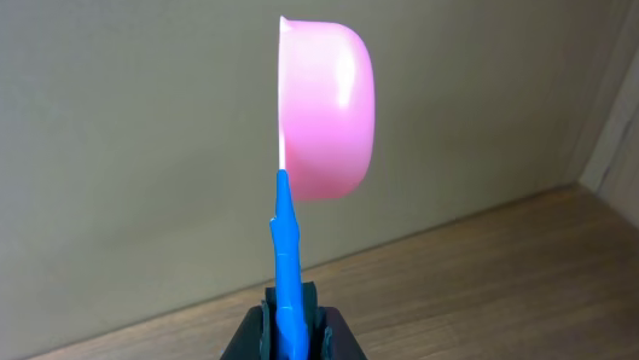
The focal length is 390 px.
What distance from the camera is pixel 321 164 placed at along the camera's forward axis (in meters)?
0.143

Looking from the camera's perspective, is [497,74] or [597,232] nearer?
[497,74]

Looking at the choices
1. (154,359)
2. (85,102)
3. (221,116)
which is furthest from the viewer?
(154,359)

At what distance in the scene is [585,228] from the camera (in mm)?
594

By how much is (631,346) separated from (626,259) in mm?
131

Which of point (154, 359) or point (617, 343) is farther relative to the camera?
point (154, 359)

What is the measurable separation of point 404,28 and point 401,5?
0.078ft

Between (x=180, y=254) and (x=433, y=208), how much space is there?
37.1 cm

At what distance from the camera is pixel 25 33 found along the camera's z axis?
0.305 m

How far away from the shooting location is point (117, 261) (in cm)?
48.4

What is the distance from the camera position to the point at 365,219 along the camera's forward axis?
0.571 meters

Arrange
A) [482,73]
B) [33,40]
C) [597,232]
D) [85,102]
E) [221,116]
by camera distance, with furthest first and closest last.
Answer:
[597,232], [482,73], [221,116], [85,102], [33,40]

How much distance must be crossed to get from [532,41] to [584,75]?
0.372 feet

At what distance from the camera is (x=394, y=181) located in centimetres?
54.1

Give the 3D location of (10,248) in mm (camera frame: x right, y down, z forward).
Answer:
(-356, 78, 425)

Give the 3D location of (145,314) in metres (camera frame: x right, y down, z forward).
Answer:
(-0.259, 0.200, 0.564)

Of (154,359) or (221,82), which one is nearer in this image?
(221,82)

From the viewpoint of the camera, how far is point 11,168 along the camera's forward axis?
36.9cm

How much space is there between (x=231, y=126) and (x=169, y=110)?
64 millimetres

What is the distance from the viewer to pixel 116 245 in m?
0.468

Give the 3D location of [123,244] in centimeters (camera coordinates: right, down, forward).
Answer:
(-24.3, 8.0, 47.0)

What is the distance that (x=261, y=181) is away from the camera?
472mm

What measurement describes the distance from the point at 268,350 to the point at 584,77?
1.946 feet
